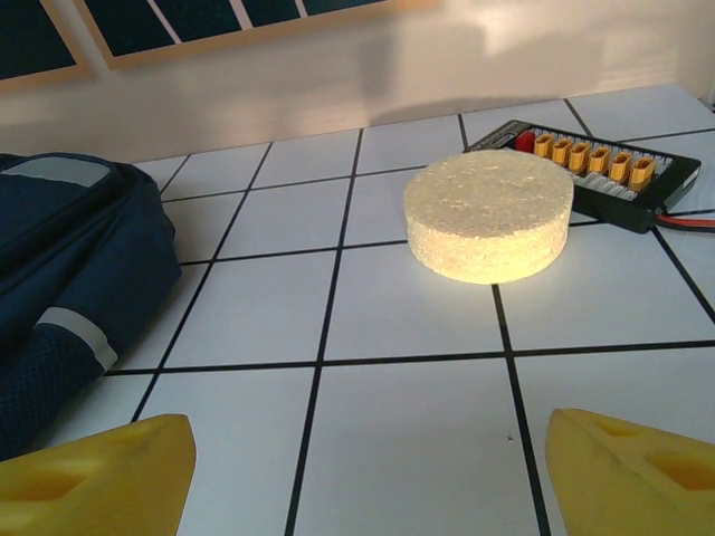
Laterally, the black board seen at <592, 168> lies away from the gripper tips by 6.1 in right.
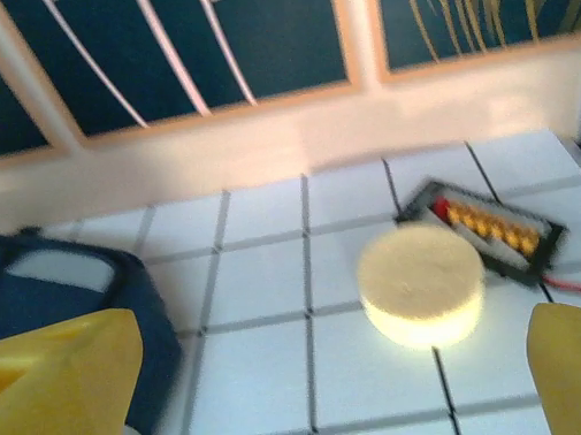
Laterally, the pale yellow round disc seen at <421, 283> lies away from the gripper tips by 3.1 in right.
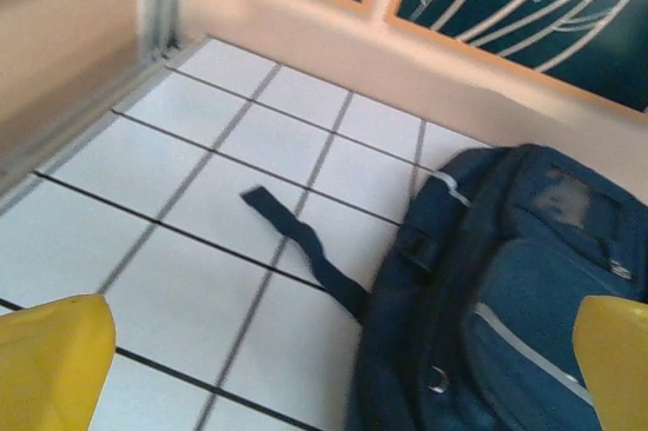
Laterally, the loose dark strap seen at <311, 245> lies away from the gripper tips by 0.9 in left.
